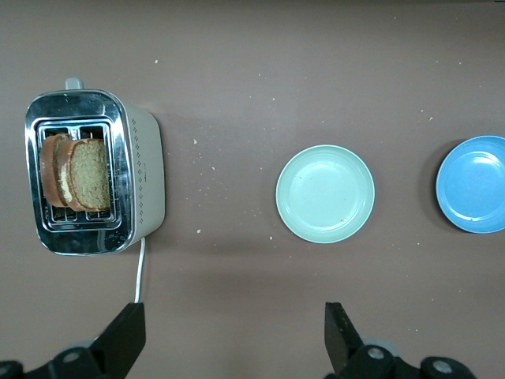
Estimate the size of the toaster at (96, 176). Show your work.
Actual size ≈ 24.3 cm
Edge pixels: (87, 89), (105, 252)
Size in the image = √((105 - 87)² + (252 - 89)²) = 164 px
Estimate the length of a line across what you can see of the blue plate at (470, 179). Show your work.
Actual size ≈ 18.9 cm
Edge pixels: (470, 139), (470, 231)
Size in the image = 231 - 139 = 92 px
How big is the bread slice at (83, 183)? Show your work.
Actual size ≈ 10.1 cm
Edge pixels: (79, 140), (87, 211)
Size in the image = √((87 - 79)² + (211 - 140)²) = 71 px
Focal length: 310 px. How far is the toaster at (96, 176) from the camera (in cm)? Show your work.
Depth = focal length × actual size / size in the image = 310 × 24.3 / 164 = 45.9 cm
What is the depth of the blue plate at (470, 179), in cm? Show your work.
Depth = focal length × actual size / size in the image = 310 × 18.9 / 92 = 63.7 cm
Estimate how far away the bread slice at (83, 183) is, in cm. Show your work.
Depth = focal length × actual size / size in the image = 310 × 10.1 / 71 = 44.1 cm
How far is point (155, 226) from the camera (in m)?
0.577
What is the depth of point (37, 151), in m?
0.449
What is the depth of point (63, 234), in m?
0.458
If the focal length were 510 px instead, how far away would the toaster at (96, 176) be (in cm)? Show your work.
Depth = focal length × actual size / size in the image = 510 × 24.3 / 164 = 75.6 cm
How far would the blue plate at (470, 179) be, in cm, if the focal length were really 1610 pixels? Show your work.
Depth = focal length × actual size / size in the image = 1610 × 18.9 / 92 = 330.7 cm
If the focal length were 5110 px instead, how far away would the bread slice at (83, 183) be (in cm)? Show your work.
Depth = focal length × actual size / size in the image = 5110 × 10.1 / 71 = 726.9 cm
